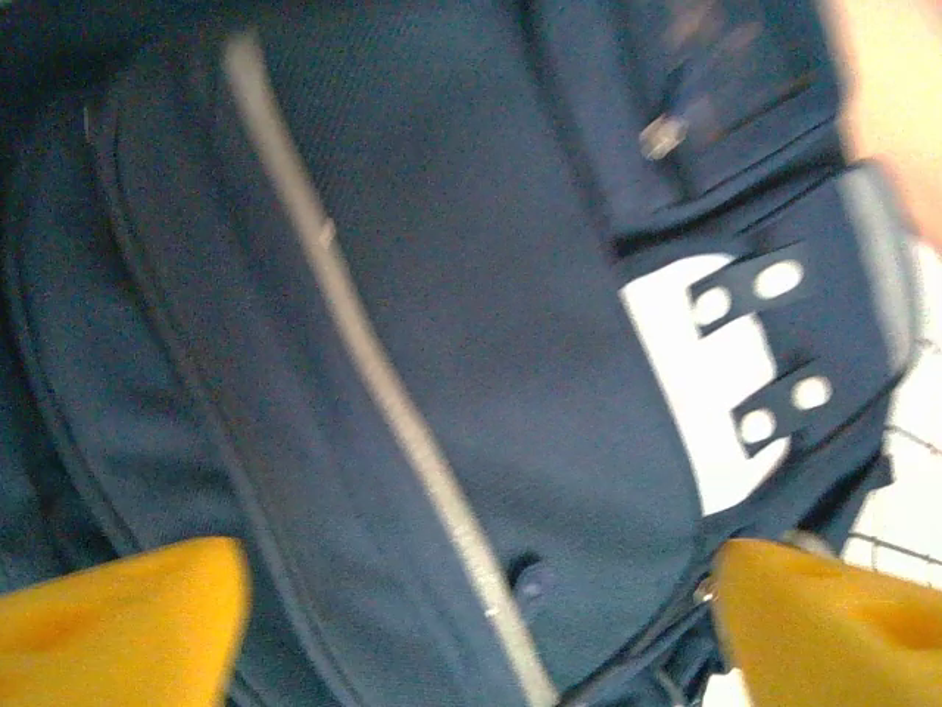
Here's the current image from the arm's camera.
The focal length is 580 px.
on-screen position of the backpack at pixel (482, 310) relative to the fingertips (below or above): above
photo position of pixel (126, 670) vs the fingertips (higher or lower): lower
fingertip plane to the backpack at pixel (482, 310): 11.5 cm
